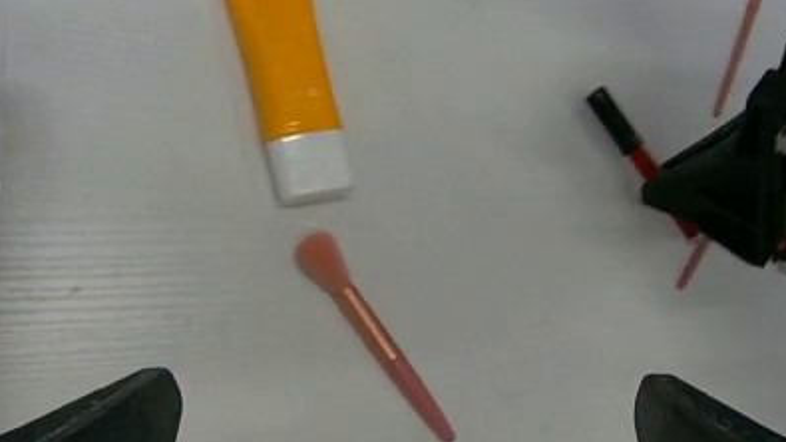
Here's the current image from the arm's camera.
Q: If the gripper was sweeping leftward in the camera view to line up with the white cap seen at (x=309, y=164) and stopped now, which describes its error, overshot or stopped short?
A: stopped short
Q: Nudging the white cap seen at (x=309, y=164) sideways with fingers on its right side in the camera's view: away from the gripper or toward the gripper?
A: away from the gripper
